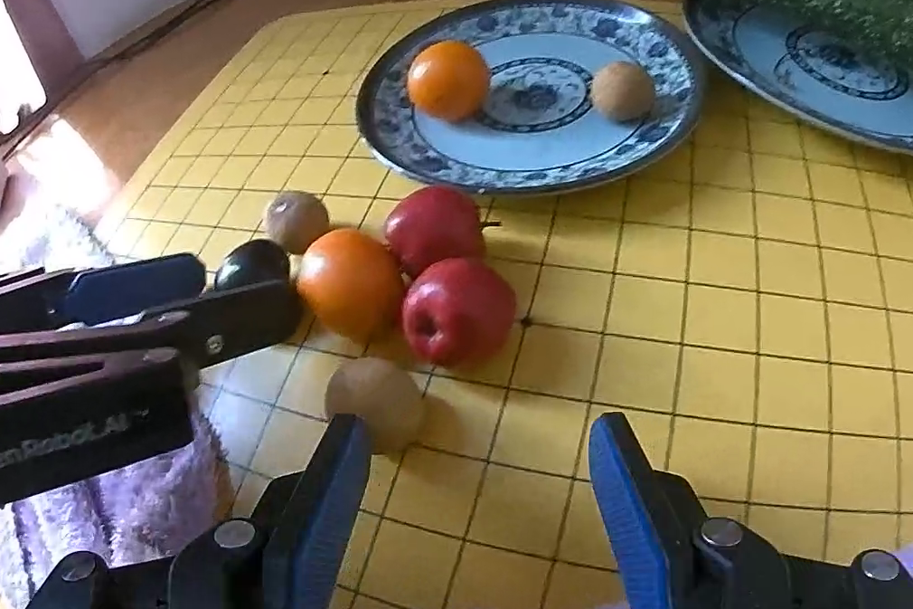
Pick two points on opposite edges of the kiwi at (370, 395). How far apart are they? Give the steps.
True span ≈ 2.8 cm
Opposite edges: (336, 371), (420, 431)
Span in the image = √((420 − 336)² + (431 − 371)²) = 103 px
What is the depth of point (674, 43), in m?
0.22
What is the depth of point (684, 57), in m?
0.22
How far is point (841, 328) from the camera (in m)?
0.15
